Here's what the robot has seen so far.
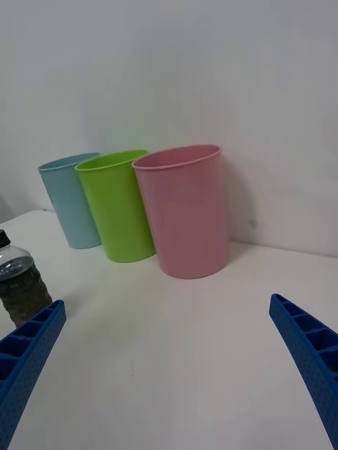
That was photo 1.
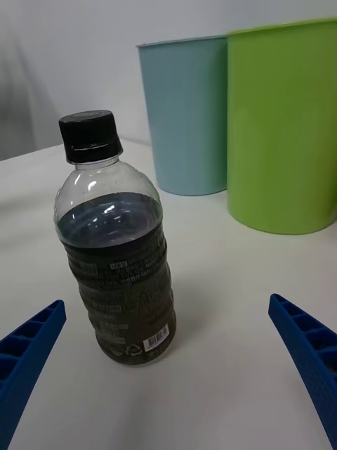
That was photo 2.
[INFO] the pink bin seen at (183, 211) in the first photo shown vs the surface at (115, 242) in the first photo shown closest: The pink bin seen at (183, 211) in the first photo shown.
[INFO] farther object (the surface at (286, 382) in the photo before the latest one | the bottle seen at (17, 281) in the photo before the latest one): The bottle seen at (17, 281) in the photo before the latest one.
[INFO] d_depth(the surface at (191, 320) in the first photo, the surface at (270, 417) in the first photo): 0.15 m.
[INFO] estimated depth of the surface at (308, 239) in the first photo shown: 0.53 m.
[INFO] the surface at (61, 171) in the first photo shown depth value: 0.63 m.
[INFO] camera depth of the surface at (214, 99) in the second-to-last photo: 0.52 m.
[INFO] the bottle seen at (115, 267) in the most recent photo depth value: 0.16 m.
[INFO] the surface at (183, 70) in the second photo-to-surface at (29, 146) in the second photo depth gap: 1.01 m.
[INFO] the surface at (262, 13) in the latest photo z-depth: 0.41 m.
